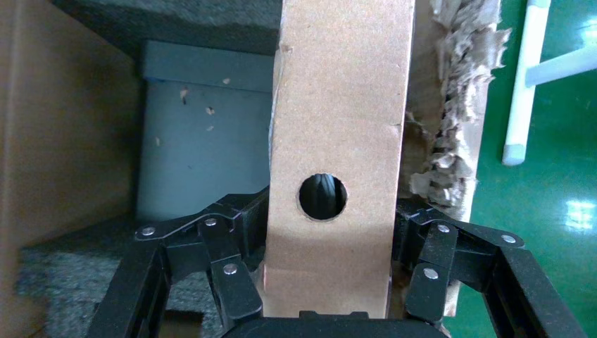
I'd like the distance from the camera to the point at (151, 101). Report lengths in mm. No need to be exact. 353
please estimate depth for the point at (373, 236)
Report lengths in mm. No need to be exact. 122
Find the distance between the point at (156, 115) and the camera. Report lengths in mm. No need to be exact. 356
How far into the scene is the point at (393, 53), counting from the camera, in mm? No need to be exact. 116
What depth would a depth sensor at the camera report for the point at (28, 115), in mm? No need to be exact. 258
